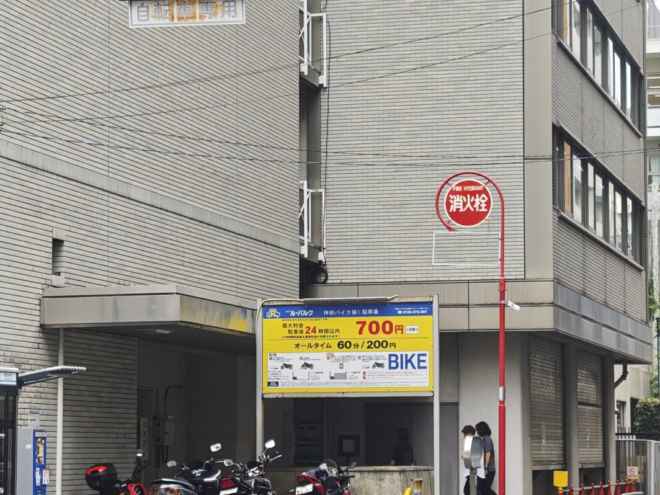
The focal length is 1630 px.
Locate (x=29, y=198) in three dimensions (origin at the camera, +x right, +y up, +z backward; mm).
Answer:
(-4391, 710, -23868)

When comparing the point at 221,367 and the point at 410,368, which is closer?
the point at 410,368

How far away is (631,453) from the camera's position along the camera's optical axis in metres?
49.2

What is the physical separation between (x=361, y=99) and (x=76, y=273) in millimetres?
13701

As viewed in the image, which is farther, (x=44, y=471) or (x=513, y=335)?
(x=513, y=335)

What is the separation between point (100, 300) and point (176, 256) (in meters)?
5.00

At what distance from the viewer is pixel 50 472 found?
79.2 feet

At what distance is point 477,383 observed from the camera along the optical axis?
36551 mm

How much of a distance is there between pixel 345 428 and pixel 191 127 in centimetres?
1052

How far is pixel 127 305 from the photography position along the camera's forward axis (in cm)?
2373

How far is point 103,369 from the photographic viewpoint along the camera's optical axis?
26.4 meters

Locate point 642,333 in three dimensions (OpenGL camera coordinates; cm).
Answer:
(897, -247, -4685)

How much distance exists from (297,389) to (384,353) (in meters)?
1.56

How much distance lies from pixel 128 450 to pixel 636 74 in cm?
2598

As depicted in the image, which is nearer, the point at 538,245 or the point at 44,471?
the point at 44,471

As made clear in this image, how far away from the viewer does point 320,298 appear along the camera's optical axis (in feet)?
111

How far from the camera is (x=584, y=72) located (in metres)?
40.4

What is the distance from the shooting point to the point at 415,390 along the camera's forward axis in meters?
26.6

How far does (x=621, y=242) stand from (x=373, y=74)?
1085cm

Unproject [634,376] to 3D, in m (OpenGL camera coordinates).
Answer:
(10.99, -4.66, -58.82)

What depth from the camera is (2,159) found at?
23.2 metres
